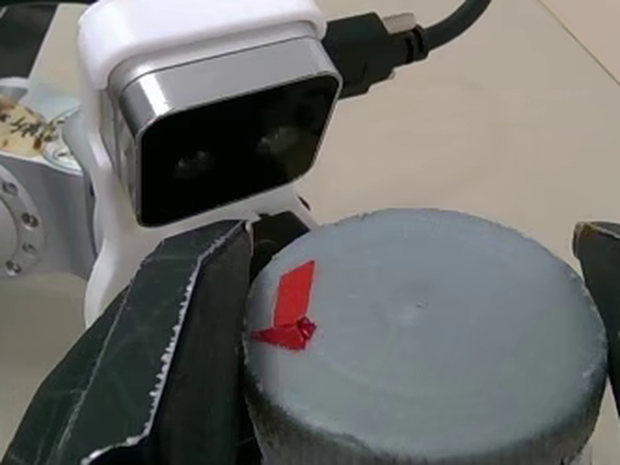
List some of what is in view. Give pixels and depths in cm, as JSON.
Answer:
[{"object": "lid", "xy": [423, 339], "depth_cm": 8.8}]

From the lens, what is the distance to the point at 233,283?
0.094 m

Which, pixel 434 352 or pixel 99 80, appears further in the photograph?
pixel 99 80

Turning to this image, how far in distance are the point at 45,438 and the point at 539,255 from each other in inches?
2.56

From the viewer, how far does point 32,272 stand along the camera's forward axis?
247 millimetres

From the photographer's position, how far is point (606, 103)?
47.5cm

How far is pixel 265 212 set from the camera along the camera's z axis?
18.6cm

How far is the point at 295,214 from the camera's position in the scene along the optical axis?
198 mm

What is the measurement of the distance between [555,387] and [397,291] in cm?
2.3

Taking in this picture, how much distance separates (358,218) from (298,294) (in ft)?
0.059

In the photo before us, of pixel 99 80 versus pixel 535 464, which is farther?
pixel 99 80

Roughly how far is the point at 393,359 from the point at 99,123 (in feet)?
0.276

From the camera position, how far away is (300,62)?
0.132 m

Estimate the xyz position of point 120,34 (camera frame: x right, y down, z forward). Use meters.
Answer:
(-0.032, -0.034, 0.125)

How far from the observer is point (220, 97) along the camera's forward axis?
124 millimetres

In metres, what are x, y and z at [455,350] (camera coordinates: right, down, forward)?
(0.017, 0.014, 0.087)

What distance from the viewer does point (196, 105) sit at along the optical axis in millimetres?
122
